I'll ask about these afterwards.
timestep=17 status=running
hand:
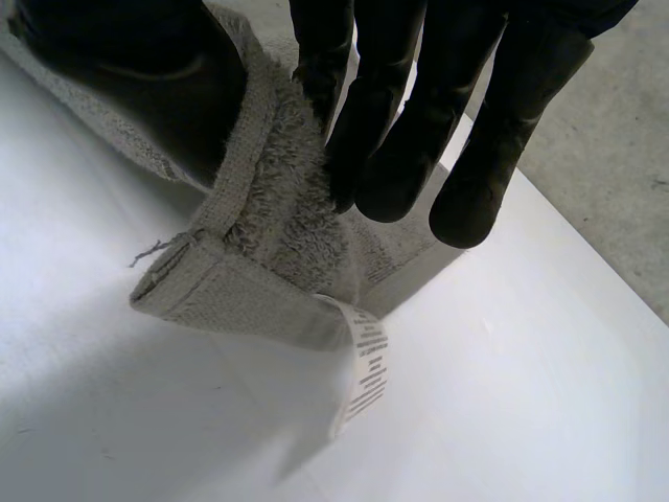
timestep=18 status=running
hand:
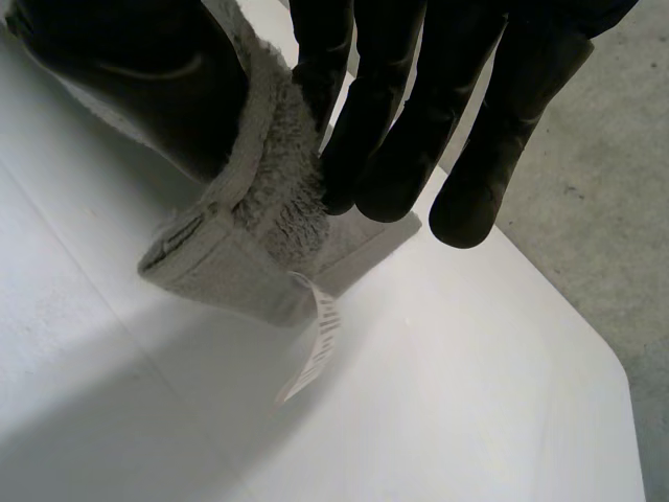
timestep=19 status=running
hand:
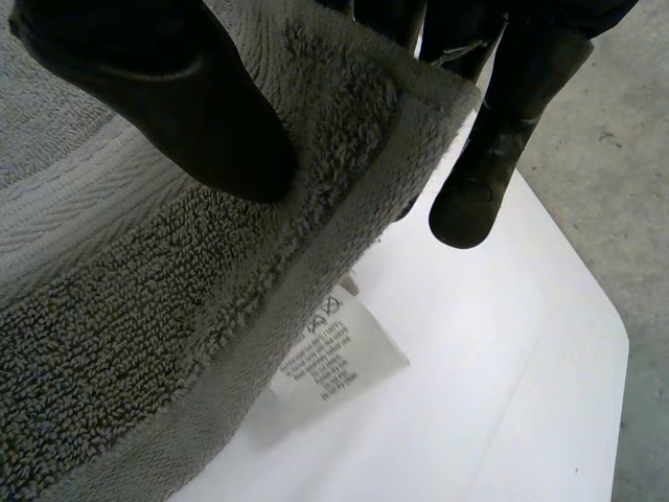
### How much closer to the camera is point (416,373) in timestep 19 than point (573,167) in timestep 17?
29.2 centimeters

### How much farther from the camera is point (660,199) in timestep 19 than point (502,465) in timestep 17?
26.2 centimeters

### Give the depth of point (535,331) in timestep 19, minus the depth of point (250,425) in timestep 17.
21.6 centimeters

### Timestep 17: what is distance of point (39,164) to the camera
roughly 18.1 centimeters

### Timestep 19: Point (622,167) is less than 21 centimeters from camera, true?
no

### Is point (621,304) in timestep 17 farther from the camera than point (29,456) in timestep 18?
yes

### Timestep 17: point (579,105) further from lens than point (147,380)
yes

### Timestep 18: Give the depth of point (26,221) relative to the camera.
roughly 19.3 centimeters

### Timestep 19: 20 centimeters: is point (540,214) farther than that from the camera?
yes

